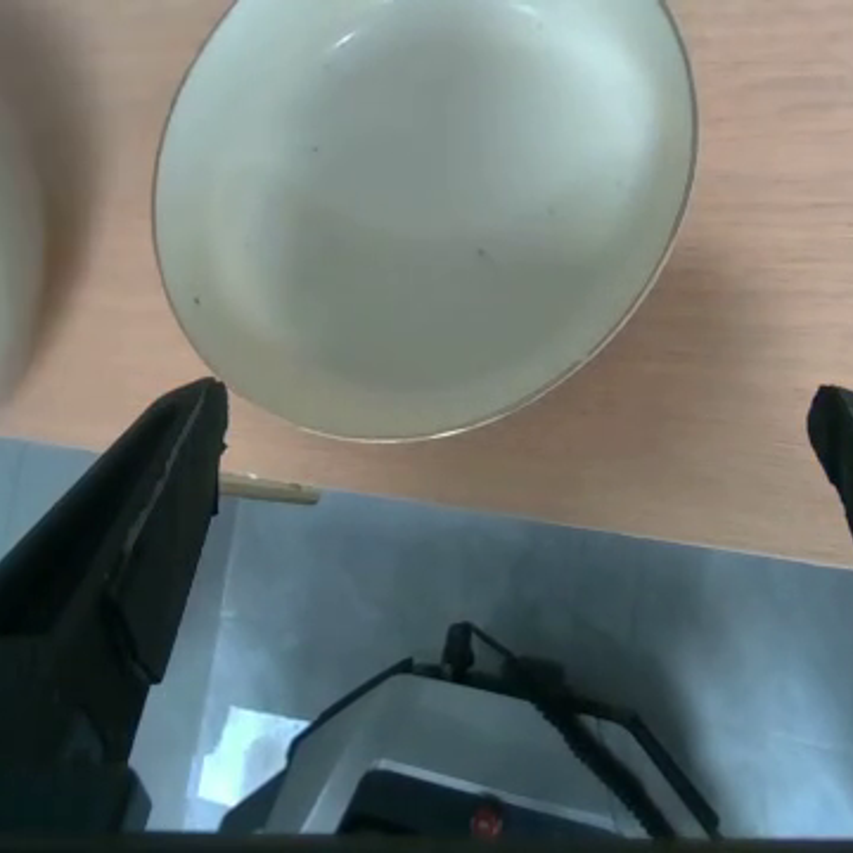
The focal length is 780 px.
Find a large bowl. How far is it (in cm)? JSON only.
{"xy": [430, 152], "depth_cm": 22.2}
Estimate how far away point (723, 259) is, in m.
0.205
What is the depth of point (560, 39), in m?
0.204
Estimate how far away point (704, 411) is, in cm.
19.7
